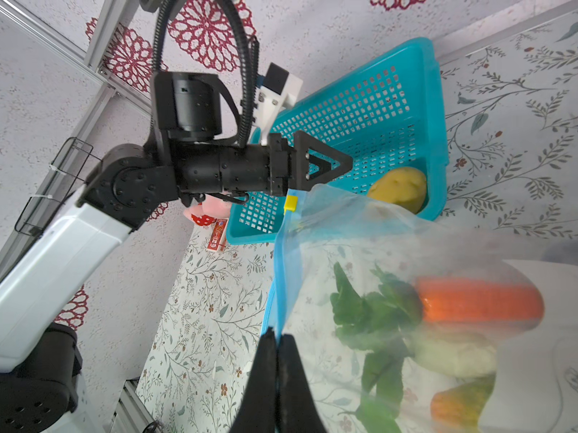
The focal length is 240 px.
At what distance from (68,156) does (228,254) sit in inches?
18.79

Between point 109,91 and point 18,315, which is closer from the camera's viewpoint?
point 18,315

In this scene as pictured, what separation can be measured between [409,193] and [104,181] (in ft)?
1.111

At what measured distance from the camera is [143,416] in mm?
573

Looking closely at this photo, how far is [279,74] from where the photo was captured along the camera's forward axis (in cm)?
27.8

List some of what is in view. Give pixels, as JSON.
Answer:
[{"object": "zipper", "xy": [280, 262]}, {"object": "zip-top bag", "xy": [365, 232]}]

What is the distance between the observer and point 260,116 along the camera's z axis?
293 millimetres

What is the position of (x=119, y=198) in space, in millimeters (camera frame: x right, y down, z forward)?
(-160, -16, 220)

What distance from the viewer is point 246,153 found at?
270 mm

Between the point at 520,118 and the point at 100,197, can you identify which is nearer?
the point at 100,197

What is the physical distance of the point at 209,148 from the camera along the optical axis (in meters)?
0.268

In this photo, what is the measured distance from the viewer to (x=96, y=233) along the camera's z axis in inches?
8.81

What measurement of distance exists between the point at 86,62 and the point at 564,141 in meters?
0.962

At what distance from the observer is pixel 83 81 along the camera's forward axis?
2.101ft

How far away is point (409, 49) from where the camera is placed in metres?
0.333

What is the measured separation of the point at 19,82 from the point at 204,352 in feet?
2.450

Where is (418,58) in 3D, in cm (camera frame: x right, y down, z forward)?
(17.3, -20.0, 33.0)

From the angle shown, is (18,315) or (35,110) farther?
(35,110)
